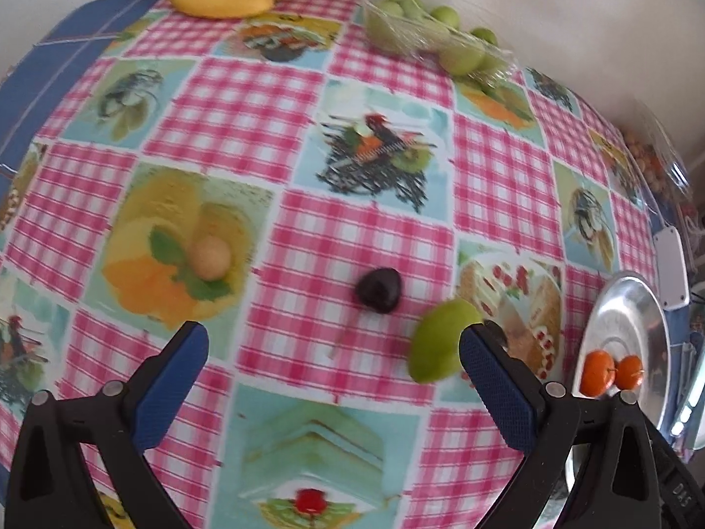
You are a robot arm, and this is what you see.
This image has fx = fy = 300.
is the dark plum less than 41 millimeters across yes
How must the green fruit near (439,343) translate in the camera frame (left/right, up/down, forward/back) to arrive where the dark plum near (378,290) is? I need it in millimeters. left by 31 millimeters, up by 26 millimeters and forward by 19 millimeters
